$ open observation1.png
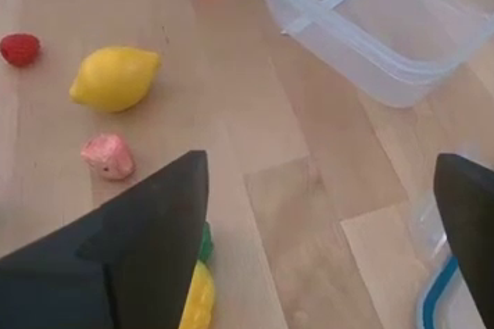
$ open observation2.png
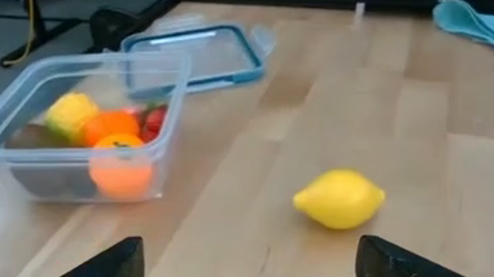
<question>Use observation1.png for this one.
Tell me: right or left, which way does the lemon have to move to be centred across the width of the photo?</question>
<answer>right</answer>
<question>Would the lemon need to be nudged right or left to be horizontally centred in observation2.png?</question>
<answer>left</answer>
